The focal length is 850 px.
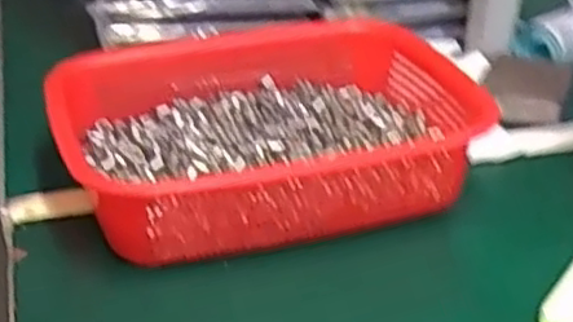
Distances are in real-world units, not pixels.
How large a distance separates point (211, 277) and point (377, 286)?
10.7 centimetres

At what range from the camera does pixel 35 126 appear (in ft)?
3.96

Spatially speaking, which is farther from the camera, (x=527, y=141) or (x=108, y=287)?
(x=527, y=141)

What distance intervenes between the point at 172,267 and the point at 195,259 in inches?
0.63

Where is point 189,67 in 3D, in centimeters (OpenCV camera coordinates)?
(-7.5, -7.2, 66.2)

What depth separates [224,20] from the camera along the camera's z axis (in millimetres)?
766

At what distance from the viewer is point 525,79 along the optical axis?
757mm

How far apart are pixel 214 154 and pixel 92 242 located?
0.341ft

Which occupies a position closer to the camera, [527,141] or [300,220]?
[300,220]

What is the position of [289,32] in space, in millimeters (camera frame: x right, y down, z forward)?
(2, -105, 702)

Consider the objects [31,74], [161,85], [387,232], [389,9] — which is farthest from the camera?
[31,74]

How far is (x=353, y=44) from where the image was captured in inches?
27.41

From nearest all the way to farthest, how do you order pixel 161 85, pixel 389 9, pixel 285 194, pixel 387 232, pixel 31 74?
1. pixel 285 194
2. pixel 387 232
3. pixel 161 85
4. pixel 389 9
5. pixel 31 74

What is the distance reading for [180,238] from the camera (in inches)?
20.97

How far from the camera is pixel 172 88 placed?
2.170 ft

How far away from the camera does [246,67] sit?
684mm

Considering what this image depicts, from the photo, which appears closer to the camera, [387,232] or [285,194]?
[285,194]

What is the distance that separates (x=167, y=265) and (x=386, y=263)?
144 millimetres

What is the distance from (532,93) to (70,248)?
40.6 centimetres

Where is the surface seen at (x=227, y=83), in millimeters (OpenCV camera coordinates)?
(-48, -63, 689)

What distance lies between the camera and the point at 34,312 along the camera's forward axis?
0.52 metres

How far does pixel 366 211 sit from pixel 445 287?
0.07m

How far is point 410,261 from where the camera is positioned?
57.0 cm
